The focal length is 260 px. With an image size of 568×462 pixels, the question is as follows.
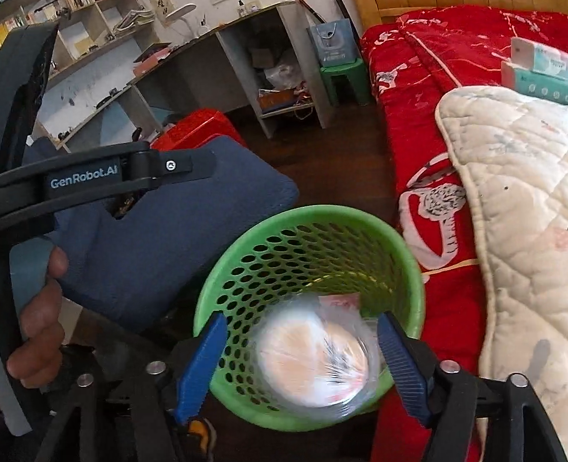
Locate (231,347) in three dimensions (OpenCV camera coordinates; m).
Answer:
(-0.073, 0.157, 0.328)

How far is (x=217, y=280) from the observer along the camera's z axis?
0.347 metres

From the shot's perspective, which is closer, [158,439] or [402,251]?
[158,439]

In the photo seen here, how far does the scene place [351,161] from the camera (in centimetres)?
114.2

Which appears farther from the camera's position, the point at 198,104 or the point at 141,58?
the point at 198,104

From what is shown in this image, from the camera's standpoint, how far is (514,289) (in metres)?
0.127

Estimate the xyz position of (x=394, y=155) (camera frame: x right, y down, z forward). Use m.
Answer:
(0.179, -0.126, 0.391)

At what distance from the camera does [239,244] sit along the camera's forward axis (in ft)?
1.193

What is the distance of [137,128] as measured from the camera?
163.3 centimetres

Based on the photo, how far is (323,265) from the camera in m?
0.420

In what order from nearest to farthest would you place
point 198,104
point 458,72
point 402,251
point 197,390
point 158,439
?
point 158,439
point 197,390
point 402,251
point 458,72
point 198,104

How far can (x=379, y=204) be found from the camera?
0.929 metres

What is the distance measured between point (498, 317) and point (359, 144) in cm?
119.5

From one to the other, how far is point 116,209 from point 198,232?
2.296 ft

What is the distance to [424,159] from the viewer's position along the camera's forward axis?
12.77 inches

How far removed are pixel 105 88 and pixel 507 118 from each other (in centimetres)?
216.1

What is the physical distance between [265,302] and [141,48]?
232.2 centimetres

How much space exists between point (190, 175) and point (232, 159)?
0.458 metres

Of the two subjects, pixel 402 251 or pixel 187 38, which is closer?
pixel 402 251

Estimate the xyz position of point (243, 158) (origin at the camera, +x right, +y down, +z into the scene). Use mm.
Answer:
(-89, -158, 558)

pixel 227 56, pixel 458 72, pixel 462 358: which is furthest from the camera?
pixel 227 56

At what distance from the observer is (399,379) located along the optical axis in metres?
0.071

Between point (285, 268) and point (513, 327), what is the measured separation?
13.22 inches
